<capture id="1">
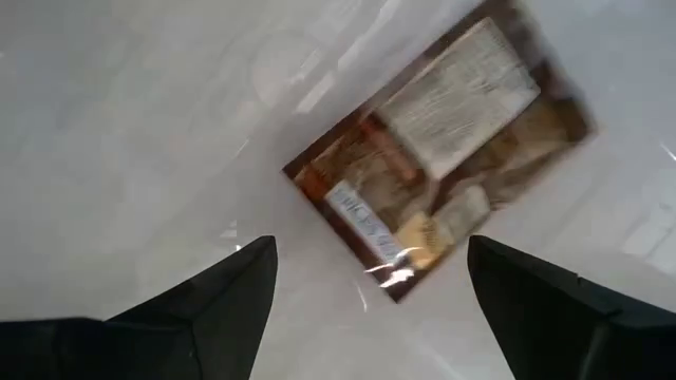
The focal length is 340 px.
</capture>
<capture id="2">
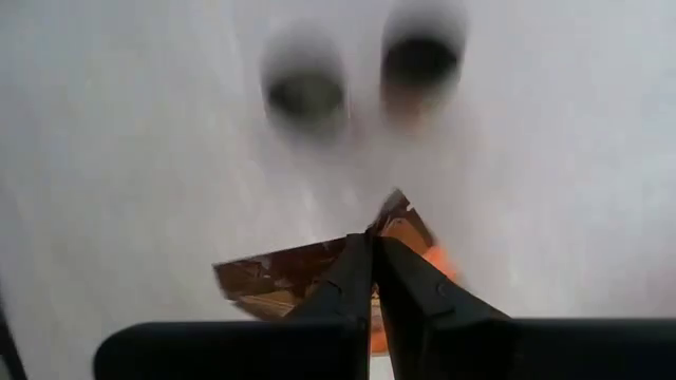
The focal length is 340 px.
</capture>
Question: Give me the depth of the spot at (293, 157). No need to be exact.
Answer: around 11 inches

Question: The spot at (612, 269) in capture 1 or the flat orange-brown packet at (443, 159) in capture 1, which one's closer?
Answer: the flat orange-brown packet at (443, 159) in capture 1

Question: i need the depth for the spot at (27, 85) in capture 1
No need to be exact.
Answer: around 5 inches

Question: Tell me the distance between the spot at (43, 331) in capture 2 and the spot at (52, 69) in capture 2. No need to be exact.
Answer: around 9 inches

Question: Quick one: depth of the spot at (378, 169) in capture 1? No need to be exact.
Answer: around 6 inches

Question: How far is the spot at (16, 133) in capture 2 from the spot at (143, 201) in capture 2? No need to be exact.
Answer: around 5 inches

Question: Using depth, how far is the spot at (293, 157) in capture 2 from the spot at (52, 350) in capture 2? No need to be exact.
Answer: around 11 inches

